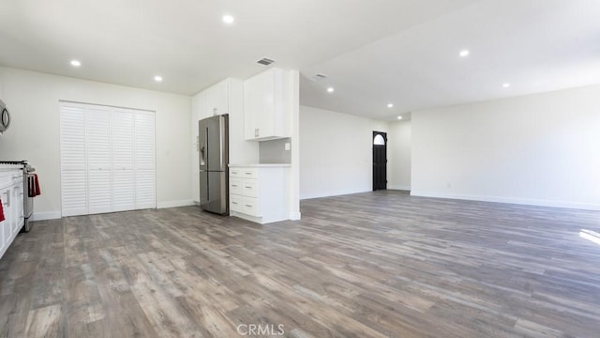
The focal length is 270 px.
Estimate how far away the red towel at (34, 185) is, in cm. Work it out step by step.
Edge pixels: (33, 173), (34, 197)
Physical span ≈ 34.5 cm
Span in pixels = √((34 − 33)² + (197 − 173)²) = 24 px
Depth = focal length × physical span / span in pixels = 270 × 34.5 / 24 = 388.1 cm
